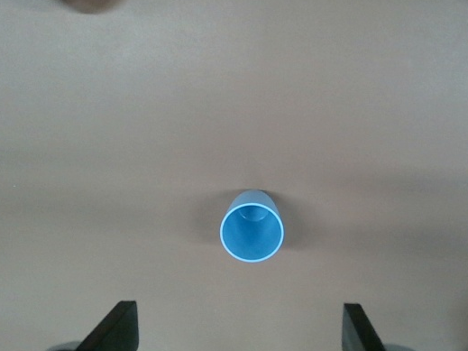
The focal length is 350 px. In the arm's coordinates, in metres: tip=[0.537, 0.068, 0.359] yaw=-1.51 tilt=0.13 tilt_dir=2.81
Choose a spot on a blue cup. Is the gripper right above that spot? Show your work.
Blue cup: pixel (252, 226)
Going straight down, the gripper lands at: (268, 168)
Error right in the picture ≈ -0.024 m
Error up in the picture ≈ -0.084 m
Picture right, in the arm's axes = (cos(yaw), sin(yaw)) = (cos(-1.51), sin(-1.51)) = (0.061, -0.998)
Picture up, in the arm's axes = (-sin(yaw), cos(yaw)) = (0.998, 0.061)
Move = error right × picture right + error up × picture up = -0.024 × (0.061, -0.998) + (-0.084) × (0.998, 0.061) = (-0.085, 0.019) m
New position = tip + move = (0.537, 0.068) + (-0.085, 0.019) = (0.452, 0.087) m
Length of the move = √((-0.085)² + 0.019²) = 0.087 m
Lined up (within 0.02 m)? 0.087 ≥ 0.02, so no
